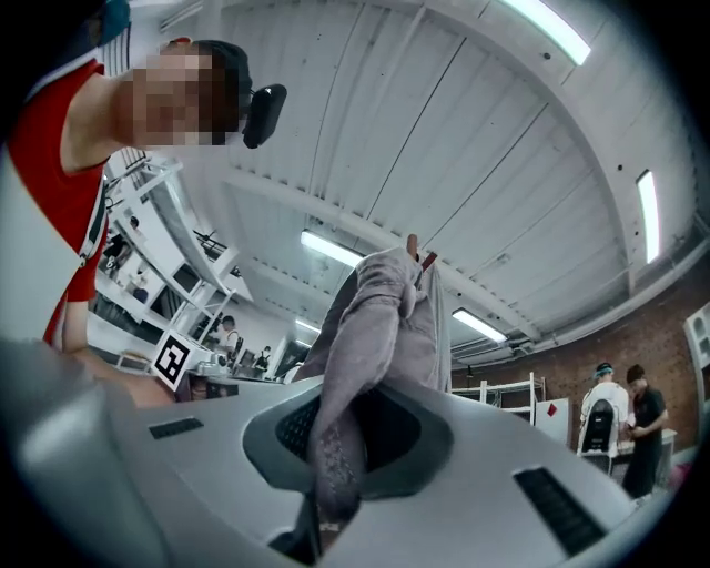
Looking through the camera, point (324, 134) is about 1.19 m away.
Between point (316, 227) and point (315, 306), the distance is 2.10 m.
The distance separating point (497, 191) and point (294, 142) is roughly 1.93 m.
From where the picture was taken, point (315, 306) is about 3.74 m away.
